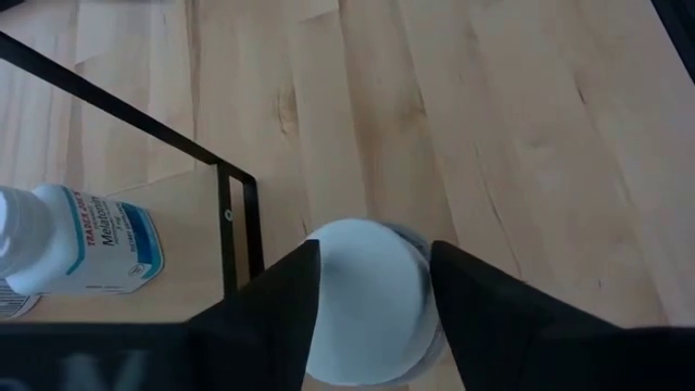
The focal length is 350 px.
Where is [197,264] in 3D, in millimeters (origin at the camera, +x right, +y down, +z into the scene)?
(-90, 39, 207)

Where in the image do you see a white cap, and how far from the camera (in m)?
(364, 299), 0.103 m

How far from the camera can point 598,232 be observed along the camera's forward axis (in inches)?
7.74

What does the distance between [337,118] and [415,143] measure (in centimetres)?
6.2

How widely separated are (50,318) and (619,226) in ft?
1.16

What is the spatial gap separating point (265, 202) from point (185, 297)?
8.4 centimetres

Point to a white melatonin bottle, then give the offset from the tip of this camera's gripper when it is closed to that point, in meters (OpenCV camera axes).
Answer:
[76,239], offset (-0.138, 0.000, 0.053)

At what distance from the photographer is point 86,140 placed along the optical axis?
1.066 feet

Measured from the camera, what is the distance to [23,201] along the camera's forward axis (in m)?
0.15

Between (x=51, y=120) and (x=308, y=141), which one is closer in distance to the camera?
(x=308, y=141)

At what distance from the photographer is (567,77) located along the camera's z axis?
0.22m

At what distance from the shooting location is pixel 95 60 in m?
0.35

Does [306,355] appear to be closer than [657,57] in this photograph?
Yes

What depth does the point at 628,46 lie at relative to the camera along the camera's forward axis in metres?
0.22

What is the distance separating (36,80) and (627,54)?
0.53 metres

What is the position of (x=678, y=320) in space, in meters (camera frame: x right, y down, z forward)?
(0.168, 0.062, 0.178)

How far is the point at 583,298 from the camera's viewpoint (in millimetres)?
191

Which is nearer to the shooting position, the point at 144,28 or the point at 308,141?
the point at 308,141

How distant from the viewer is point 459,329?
0.09m
